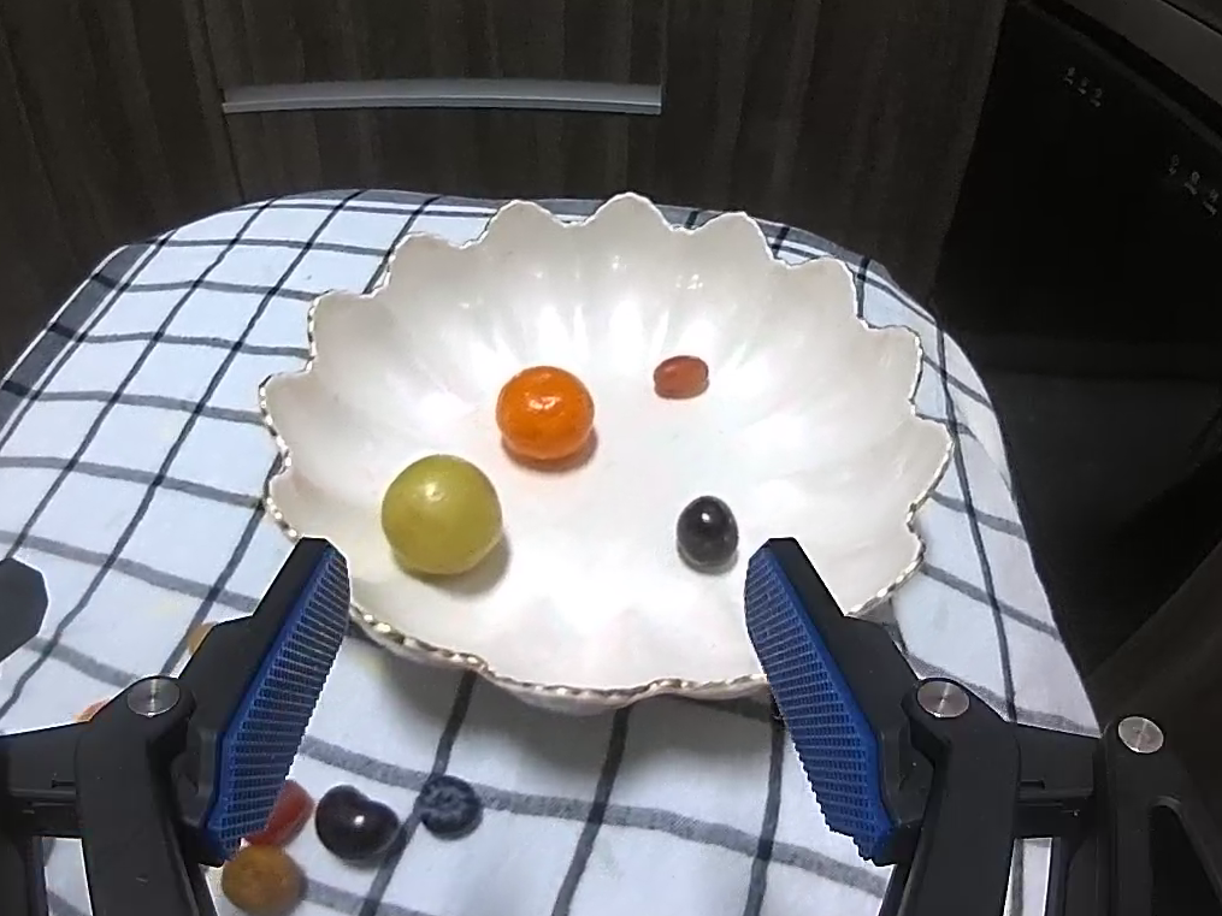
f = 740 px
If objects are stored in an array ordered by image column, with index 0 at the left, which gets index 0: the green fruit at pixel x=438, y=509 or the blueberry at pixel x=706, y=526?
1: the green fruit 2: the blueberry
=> 1
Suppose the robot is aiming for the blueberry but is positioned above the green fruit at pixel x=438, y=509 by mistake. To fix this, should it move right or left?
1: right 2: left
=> 1
